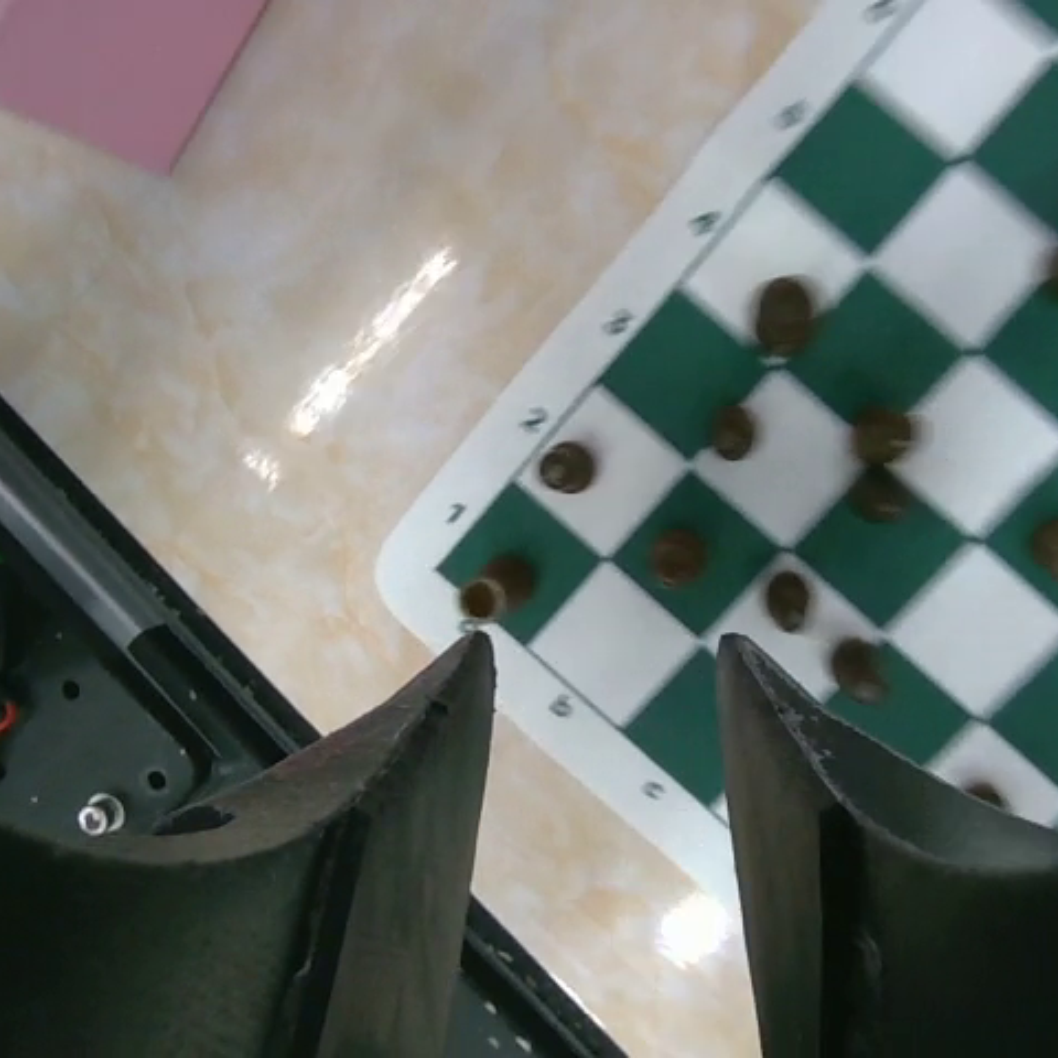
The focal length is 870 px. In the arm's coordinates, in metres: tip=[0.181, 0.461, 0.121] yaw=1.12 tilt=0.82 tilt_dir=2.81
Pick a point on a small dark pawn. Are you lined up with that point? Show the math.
Small dark pawn: pixel (567, 468)
Where the gripper would land if lowered straight down: (657, 583)
Gap right in the picture ≈ -0.024 m
Gap up in the picture ≈ 0.034 m
Picture right, in the arm's axes = (cos(yaw), sin(yaw)) = (cos(1.12), sin(1.12)) = (0.436, 0.900)
Picture up, in the arm's axes = (-sin(yaw), cos(yaw)) = (-0.900, 0.436)
Move = gap right × picture right + gap up × picture up = -0.024 × (0.436, 0.900) + 0.034 × (-0.900, 0.436) = (-0.041, -0.007) m
Goal = tip + move = (0.181, 0.461) + (-0.041, -0.007) = (0.140, 0.454) m
Distance to move = √((-0.041)² + (-0.007)²) = 0.042 m
Lined up (within 0.02 m)? 0.042 ≥ 0.02, so no
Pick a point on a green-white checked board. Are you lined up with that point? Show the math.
Green-white checked board: pixel (924, 144)
Where the gripper would land if lowered straight down: (657, 583)
Gap right in the picture ≈ 0.073 m
Gap up in the picture ≈ 0.123 m
Picture right, in the arm's axes = (cos(yaw), sin(yaw)) = (cos(1.12), sin(1.12)) = (0.436, 0.900)
Picture up, in the arm's axes = (-sin(yaw), cos(yaw)) = (-0.900, 0.436)
Move = gap right × picture right + gap up × picture up = 0.073 × (0.436, 0.900) + 0.123 × (-0.900, 0.436) = (-0.079, 0.119) m
Goal = tip + move = (0.181, 0.461) + (-0.079, 0.119) = (0.102, 0.580) m
Distance to move = √((-0.079)² + 0.119²) = 0.143 m
Lined up (within 0.02 m)? 0.143 ≥ 0.02, so no
